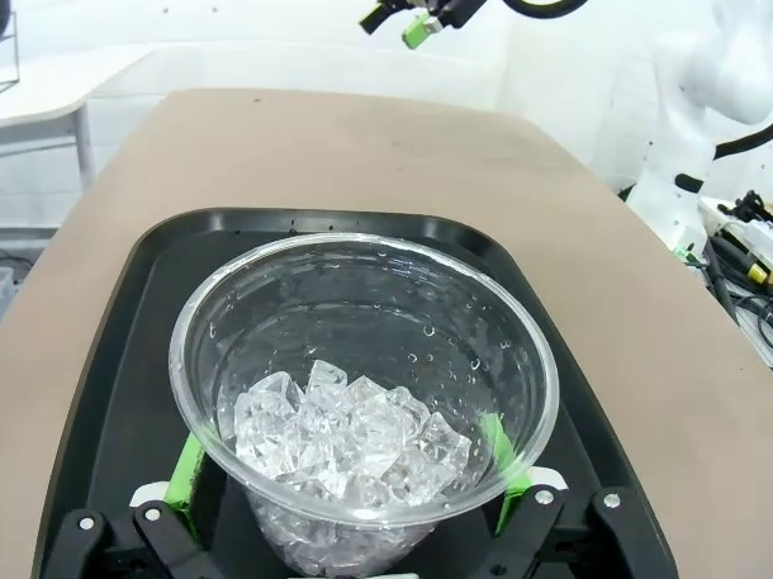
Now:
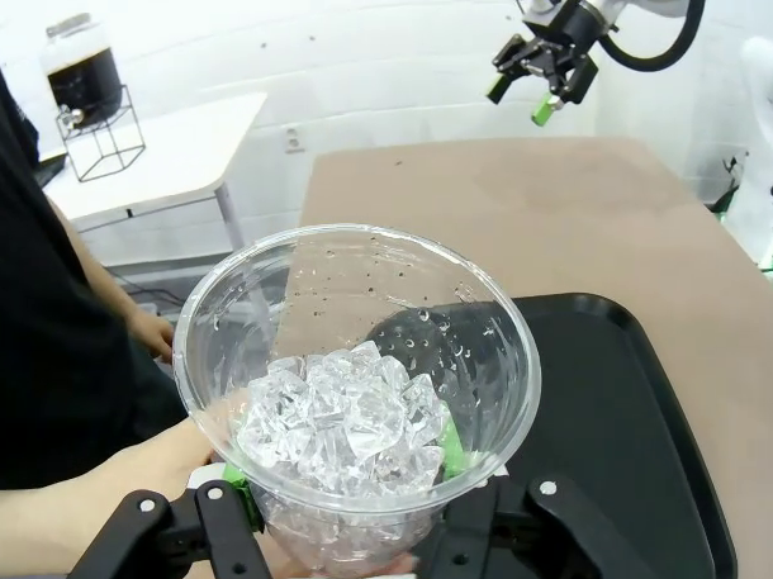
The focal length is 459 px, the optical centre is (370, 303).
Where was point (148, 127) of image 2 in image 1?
[27, 67]
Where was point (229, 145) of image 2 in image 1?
[96, 81]
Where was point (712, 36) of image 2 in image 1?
[628, 65]
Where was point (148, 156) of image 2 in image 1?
[18, 90]
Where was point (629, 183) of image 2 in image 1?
[513, 143]
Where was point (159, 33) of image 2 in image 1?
out of view
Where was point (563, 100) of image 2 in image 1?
[441, 22]
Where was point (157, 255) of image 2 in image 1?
[26, 222]
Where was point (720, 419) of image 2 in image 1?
[626, 377]
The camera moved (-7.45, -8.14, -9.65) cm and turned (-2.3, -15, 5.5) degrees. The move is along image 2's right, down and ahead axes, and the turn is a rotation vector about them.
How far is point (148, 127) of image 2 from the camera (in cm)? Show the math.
In image 1: (27, 67)
Lens distortion: too large to triangulate
Depth by eye ≈ 112.4 cm
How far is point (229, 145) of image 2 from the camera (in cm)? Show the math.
In image 1: (96, 81)
Lens distortion: too large to triangulate
Depth by eye ≈ 89.5 cm
